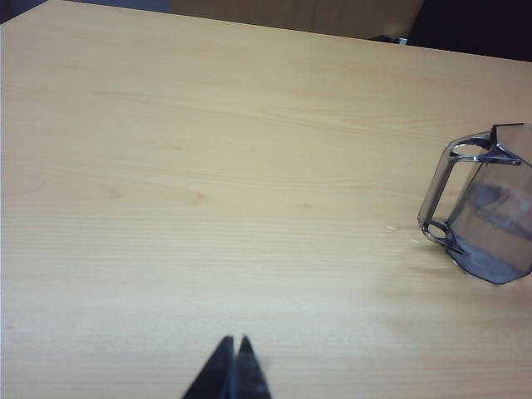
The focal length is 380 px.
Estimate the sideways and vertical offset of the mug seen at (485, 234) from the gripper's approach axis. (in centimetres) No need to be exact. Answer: 16 cm to the right, 8 cm down
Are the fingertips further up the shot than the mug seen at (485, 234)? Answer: no
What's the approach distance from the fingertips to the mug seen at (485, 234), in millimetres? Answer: 165 mm
